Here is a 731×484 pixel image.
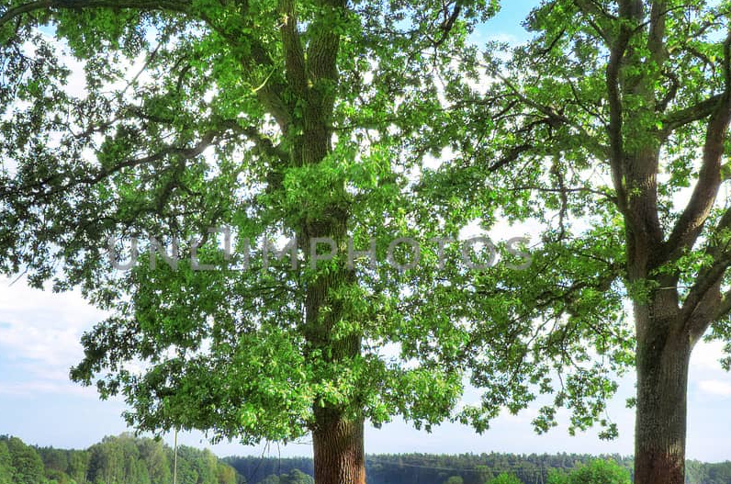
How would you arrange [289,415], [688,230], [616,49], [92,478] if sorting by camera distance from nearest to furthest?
[289,415] → [616,49] → [688,230] → [92,478]

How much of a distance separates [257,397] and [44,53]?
1082 centimetres

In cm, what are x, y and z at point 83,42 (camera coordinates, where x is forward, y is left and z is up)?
(1838, 638, 450)

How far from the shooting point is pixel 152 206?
1869 cm

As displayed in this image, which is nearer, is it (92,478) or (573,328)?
(573,328)

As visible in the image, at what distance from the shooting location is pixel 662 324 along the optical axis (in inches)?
723

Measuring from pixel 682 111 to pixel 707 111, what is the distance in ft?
2.06

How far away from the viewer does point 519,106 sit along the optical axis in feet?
57.3

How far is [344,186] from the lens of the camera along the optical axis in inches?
555

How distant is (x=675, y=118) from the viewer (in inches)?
715

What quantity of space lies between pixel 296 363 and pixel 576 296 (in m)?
8.42

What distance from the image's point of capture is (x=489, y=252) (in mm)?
17954

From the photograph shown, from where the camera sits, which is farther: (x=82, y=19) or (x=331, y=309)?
(x=82, y=19)

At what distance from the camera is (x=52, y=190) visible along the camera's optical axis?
18353 millimetres

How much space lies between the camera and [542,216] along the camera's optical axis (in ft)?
67.5

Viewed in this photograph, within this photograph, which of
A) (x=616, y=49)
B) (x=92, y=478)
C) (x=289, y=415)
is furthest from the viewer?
(x=92, y=478)

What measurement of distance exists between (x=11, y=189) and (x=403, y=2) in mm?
9503

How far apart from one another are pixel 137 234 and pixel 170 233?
0.75 m

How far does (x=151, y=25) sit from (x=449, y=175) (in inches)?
346

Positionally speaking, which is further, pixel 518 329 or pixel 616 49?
pixel 518 329

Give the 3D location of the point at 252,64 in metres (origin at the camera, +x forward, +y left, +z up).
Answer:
(15.47, 2.15, 3.33)

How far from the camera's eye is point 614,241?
807 inches

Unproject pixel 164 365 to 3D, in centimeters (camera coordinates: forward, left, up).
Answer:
(1479, 365, -225)
